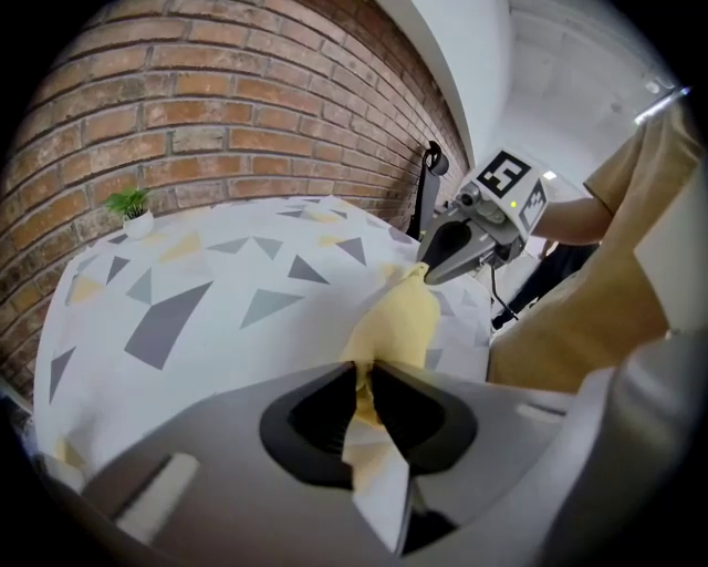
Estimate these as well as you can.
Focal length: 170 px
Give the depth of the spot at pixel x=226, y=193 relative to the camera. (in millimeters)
Roughly 311 millimeters from the viewpoint.
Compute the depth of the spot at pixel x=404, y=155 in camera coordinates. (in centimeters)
Maybe 72.5 centimeters.
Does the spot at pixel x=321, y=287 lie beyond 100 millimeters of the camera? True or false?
True.
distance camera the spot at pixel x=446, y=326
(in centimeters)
Roughly 23.1 centimeters.
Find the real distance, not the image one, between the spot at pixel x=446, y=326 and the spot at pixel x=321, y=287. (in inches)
Looks like 7.6 inches.
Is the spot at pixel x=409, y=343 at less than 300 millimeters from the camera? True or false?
True.
